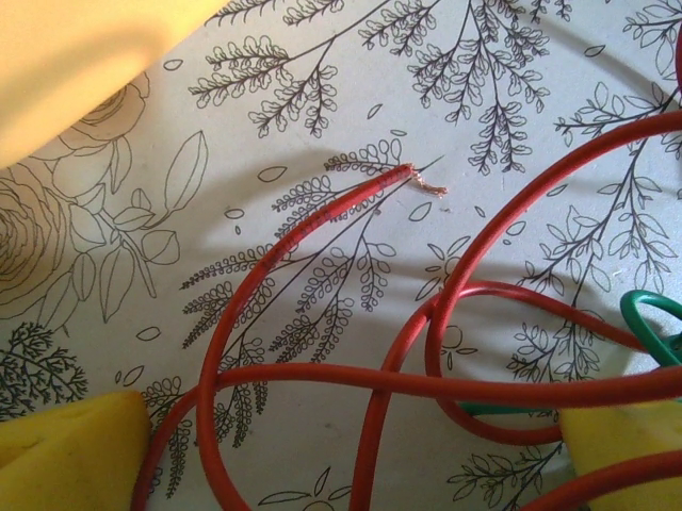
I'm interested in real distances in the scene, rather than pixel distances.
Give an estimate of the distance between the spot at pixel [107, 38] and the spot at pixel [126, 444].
approx 3.2 inches
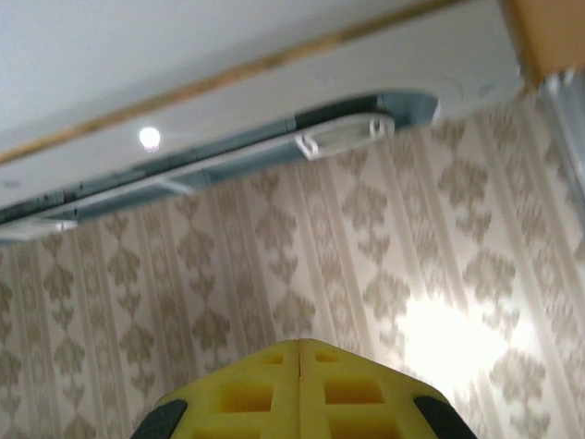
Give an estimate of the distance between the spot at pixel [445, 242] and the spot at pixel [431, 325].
approx 4.7 inches
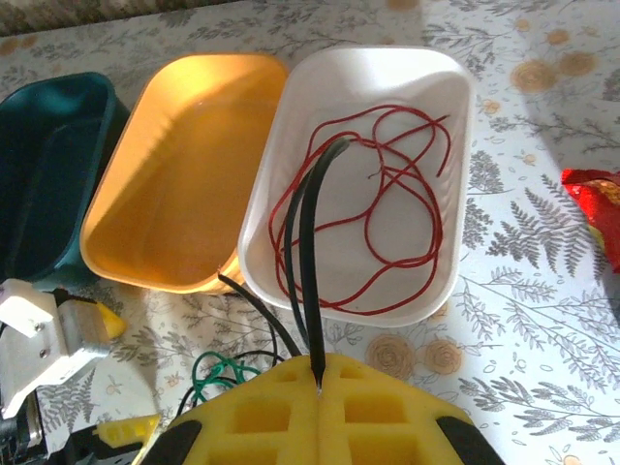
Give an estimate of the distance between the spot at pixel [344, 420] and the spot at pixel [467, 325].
approx 10.5 inches
